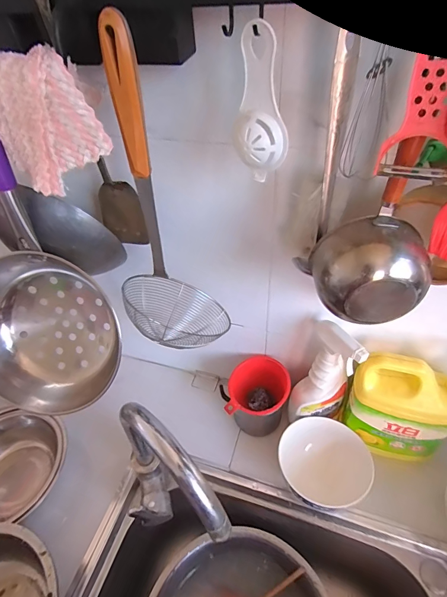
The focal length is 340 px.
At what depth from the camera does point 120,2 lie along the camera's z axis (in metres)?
0.279

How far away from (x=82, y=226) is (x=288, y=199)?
0.259 meters

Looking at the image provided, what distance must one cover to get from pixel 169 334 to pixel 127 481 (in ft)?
0.933

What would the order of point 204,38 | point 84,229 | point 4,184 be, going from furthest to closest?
point 84,229 → point 4,184 → point 204,38

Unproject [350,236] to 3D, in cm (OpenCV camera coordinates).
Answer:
(11.7, -5.7, 31.5)

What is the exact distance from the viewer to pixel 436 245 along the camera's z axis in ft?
0.985

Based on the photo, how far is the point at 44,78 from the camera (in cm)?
28.2

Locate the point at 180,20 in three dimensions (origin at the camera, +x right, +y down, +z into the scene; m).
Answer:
(-0.036, -0.233, 0.287)

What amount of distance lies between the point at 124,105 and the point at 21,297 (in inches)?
12.28

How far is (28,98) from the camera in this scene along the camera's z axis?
0.288m

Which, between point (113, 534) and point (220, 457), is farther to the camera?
point (220, 457)

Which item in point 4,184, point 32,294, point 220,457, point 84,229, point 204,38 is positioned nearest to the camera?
point 204,38

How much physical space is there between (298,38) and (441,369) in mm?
446

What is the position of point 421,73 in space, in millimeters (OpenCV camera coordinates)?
(136, -155, 235)

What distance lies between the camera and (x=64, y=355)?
520 millimetres

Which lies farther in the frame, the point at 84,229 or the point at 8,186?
the point at 84,229

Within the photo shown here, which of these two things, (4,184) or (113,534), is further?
(113,534)

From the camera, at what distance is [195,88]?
358 millimetres

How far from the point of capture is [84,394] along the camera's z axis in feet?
1.582

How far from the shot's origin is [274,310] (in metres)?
0.537

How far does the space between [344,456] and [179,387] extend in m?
0.339

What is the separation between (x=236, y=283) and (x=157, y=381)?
0.320 meters

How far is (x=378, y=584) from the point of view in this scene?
61.1 centimetres
